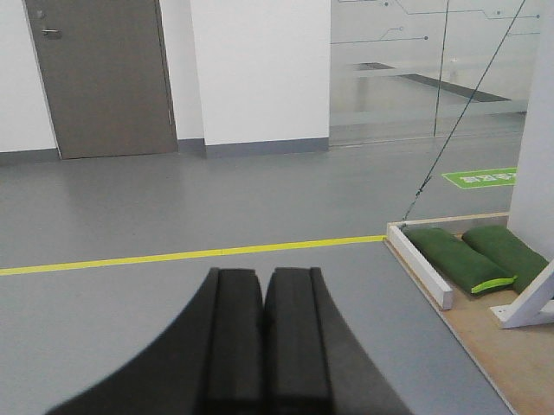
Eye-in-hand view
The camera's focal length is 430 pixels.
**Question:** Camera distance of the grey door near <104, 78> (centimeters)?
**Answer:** 314.3 cm.

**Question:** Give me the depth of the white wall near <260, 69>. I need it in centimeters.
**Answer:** 299.9 cm.

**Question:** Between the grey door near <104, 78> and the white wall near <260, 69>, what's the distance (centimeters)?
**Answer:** 114.3 cm.

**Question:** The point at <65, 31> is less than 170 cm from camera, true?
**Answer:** Nope.

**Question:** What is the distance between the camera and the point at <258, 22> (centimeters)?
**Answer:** 288.8 cm.

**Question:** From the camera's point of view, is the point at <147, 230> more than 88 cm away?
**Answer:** Yep.

